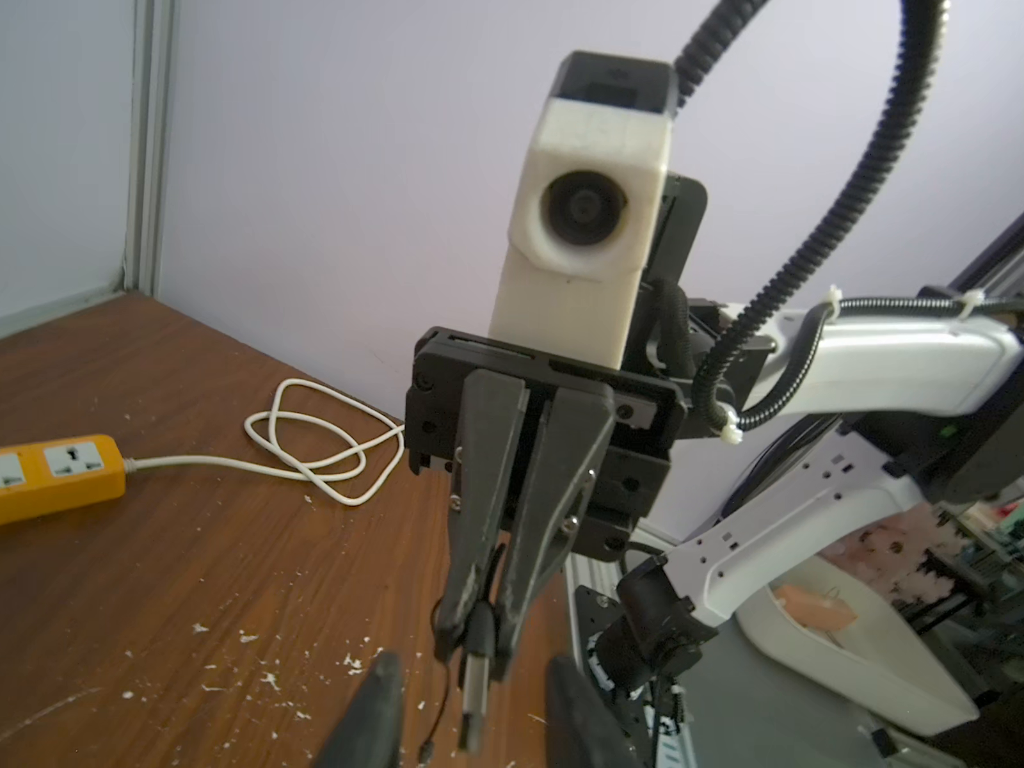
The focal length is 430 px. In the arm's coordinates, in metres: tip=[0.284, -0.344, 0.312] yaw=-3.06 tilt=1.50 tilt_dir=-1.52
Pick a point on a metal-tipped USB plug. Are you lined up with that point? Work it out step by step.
Metal-tipped USB plug: at (475, 696)
Where the gripper would land if lowered vertically: (468, 662)
Error right in the picture ≈ 0.001 m
Error up in the picture ≈ -0.007 m
Picture right, in the arm's axes = (cos(yaw), sin(yaw)) = (cos(-3.06), sin(-3.06)) = (-0.997, -0.082)
Picture up, in the arm's axes = (-sin(yaw), cos(yaw)) = (0.082, -0.997)
Move = error right × picture right + error up × picture up = 0.001 × (-0.997, -0.082) + (-0.007) × (0.082, -0.997) = (-0.002, 0.007) m
Target = tip + move = (0.284, -0.344) + (-0.002, 0.007) = (0.282, -0.337) m
Length of the move = √((-0.002)² + 0.007²) = 0.007 m
Lined up (within 0.02 m)? 0.007 < 0.02, so yes
